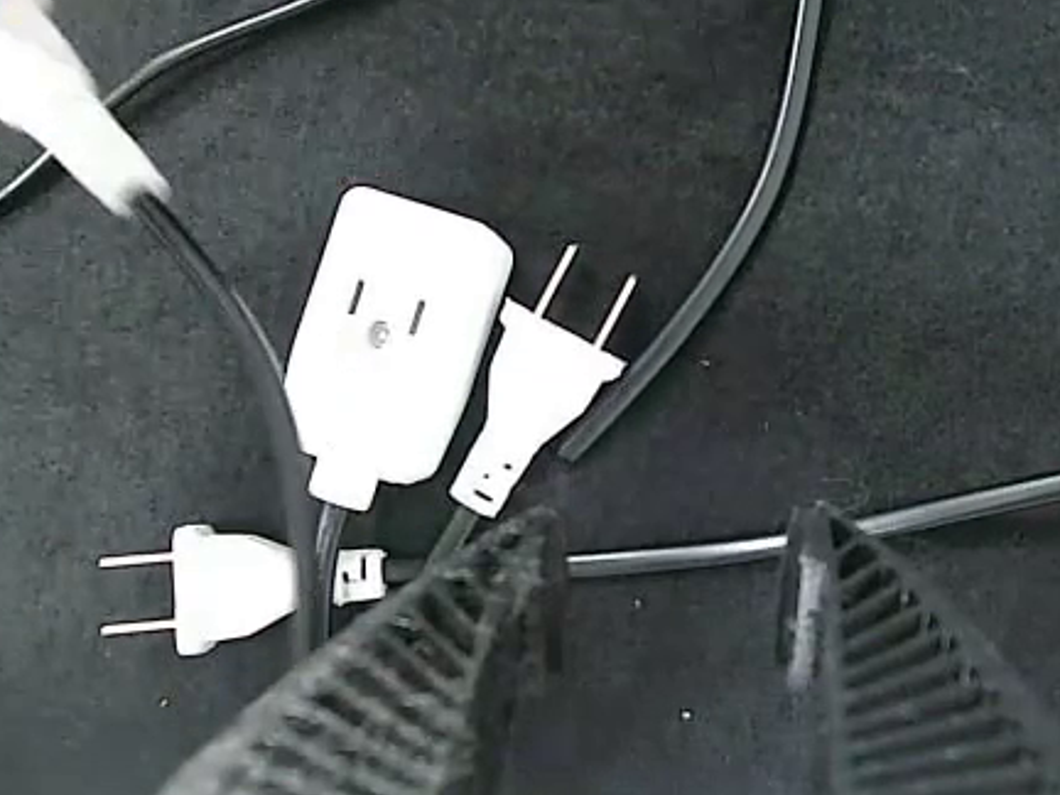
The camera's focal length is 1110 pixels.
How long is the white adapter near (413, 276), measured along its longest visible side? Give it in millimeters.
56 mm.
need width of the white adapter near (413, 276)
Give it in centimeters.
3.1 cm.
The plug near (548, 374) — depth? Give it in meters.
0.202 m.
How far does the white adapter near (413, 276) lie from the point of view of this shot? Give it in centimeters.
19.8 cm.
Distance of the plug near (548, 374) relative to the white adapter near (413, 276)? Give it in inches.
1.2 in.
